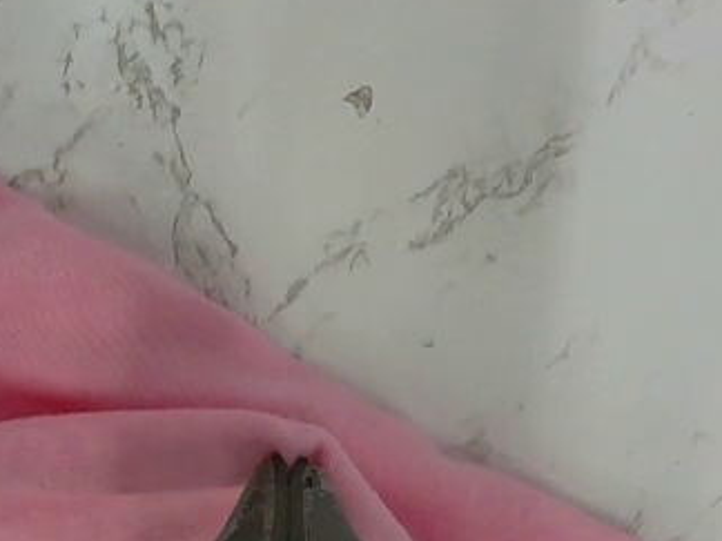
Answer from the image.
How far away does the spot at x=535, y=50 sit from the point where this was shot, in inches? 6.9 in
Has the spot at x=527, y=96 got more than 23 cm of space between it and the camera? no
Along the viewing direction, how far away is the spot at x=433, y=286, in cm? 17.5 cm
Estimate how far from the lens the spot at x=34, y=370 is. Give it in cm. 13.9 cm
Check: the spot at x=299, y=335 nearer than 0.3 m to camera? yes
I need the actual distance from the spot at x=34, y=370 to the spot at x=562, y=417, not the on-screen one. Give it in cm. 11.2 cm
